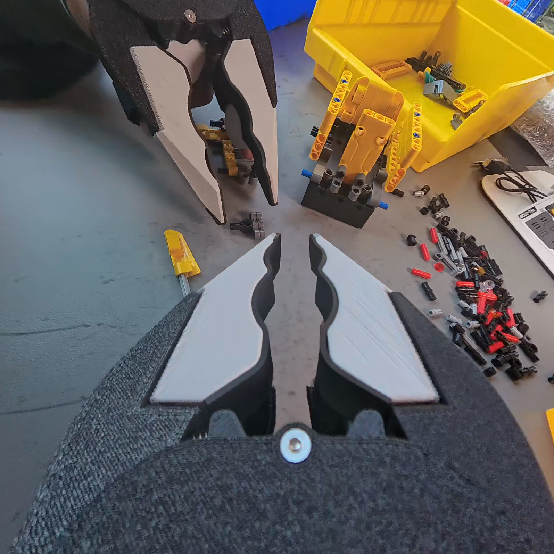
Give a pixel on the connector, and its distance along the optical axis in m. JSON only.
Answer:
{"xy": [250, 225], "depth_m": 0.206}

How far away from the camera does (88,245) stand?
183mm

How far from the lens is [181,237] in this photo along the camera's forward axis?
0.191 meters

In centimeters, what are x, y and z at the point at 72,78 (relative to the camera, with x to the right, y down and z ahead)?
(-17.2, -17.0, 24.5)

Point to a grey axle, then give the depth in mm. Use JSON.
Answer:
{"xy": [185, 284], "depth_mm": 178}

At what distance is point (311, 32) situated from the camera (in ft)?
0.960

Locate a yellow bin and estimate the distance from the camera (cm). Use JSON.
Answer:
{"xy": [499, 39], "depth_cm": 36.0}

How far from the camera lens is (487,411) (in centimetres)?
5.9

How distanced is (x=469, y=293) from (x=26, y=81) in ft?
1.254

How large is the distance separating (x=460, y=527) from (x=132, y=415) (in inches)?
2.48

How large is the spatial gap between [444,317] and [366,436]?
19.1cm

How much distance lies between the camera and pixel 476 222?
273mm

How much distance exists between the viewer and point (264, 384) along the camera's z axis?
0.244 feet

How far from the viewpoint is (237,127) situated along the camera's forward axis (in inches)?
8.17

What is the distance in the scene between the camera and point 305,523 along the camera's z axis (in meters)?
0.044

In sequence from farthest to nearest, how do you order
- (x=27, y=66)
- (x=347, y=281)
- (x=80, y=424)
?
(x=27, y=66)
(x=347, y=281)
(x=80, y=424)

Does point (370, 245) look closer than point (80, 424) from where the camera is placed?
No

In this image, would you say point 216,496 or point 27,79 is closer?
point 216,496

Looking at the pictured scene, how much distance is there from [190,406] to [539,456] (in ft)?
0.774

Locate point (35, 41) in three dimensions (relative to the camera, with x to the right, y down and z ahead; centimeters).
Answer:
(-18.3, -18.1, 22.1)

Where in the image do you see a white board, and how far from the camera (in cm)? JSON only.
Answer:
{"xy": [504, 196], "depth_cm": 29.9}
